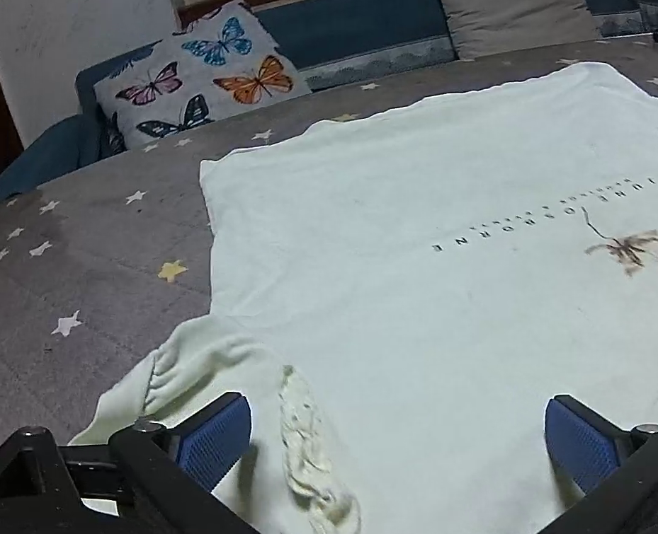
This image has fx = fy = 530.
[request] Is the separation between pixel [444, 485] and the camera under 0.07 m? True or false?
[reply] false
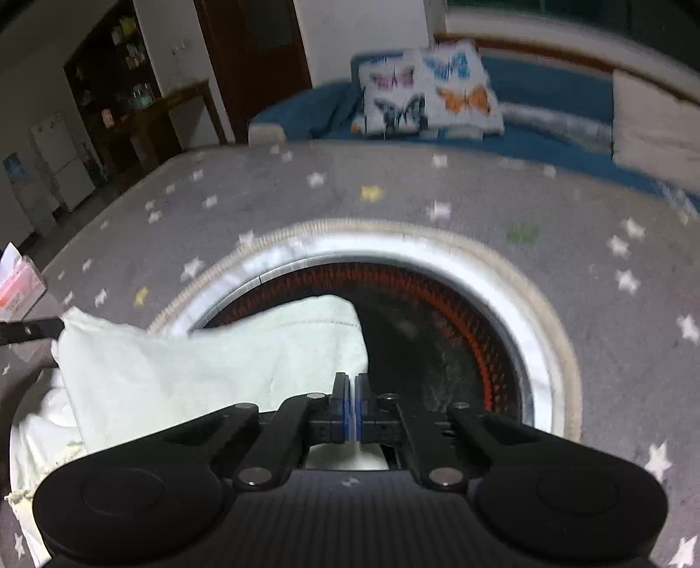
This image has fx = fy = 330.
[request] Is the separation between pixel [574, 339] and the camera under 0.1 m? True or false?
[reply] false
